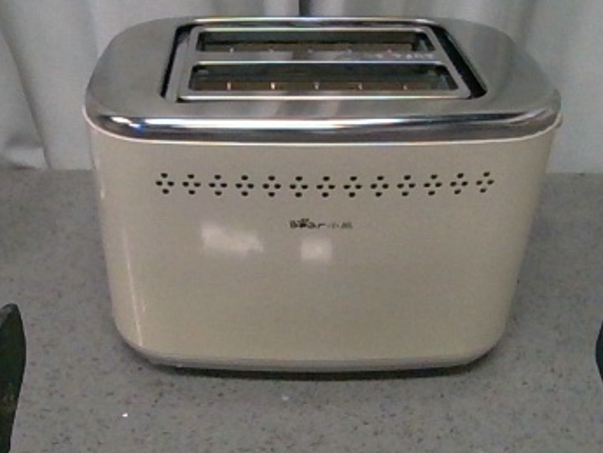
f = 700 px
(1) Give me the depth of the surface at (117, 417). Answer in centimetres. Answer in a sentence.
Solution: The surface at (117, 417) has a depth from the camera of 41.1 centimetres.
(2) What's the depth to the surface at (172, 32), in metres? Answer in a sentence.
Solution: The estimated depth of the surface at (172, 32) from the camera is 0.421 metres.
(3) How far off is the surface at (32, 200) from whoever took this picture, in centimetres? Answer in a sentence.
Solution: Measured from the camera, the surface at (32, 200) is 58.8 centimetres away.
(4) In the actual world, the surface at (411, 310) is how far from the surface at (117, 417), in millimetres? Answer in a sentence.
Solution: Taking depth into account, the surface at (411, 310) and the surface at (117, 417) are 182 millimetres apart.
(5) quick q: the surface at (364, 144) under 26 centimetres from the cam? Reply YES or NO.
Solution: NO
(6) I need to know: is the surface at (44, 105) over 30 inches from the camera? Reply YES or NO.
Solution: NO
